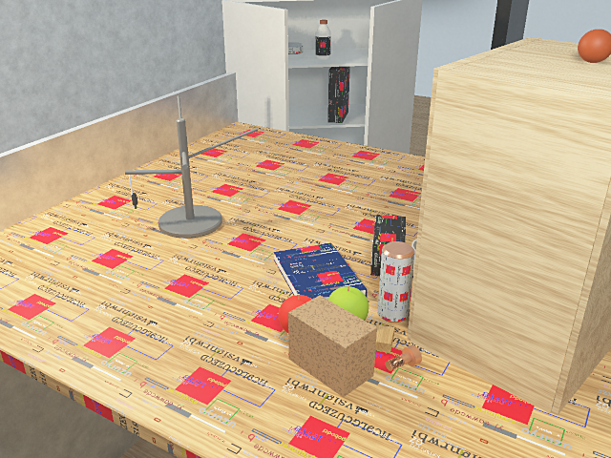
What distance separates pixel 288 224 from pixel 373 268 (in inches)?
10.73

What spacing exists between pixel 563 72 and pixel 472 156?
149mm

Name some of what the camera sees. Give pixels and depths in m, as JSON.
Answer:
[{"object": "book", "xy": [316, 271], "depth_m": 1.159}, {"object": "box", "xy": [332, 344], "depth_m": 0.863}, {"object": "bolt", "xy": [406, 358], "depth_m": 0.935}, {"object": "ball", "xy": [596, 46], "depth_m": 0.799}]

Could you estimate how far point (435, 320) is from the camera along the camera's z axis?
0.949m

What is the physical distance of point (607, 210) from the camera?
0.718m

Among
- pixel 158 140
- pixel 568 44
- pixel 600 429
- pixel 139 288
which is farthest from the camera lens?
pixel 158 140

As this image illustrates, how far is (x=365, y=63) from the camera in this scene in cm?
239.7

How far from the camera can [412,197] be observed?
4.918 feet

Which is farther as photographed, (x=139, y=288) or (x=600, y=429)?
(x=139, y=288)

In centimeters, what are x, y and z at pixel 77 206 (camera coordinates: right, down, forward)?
(-55.5, -5.5, 145.4)

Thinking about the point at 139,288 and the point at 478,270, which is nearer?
the point at 478,270

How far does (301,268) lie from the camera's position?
1168 millimetres

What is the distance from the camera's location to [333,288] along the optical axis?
1.107m

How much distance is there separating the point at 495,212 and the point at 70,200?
3.512 ft

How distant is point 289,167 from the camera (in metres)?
1.676

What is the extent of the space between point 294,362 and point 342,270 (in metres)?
0.263

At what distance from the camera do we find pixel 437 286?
3.031 ft

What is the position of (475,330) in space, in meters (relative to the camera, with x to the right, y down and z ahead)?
(0.249, 0.149, 0.904)
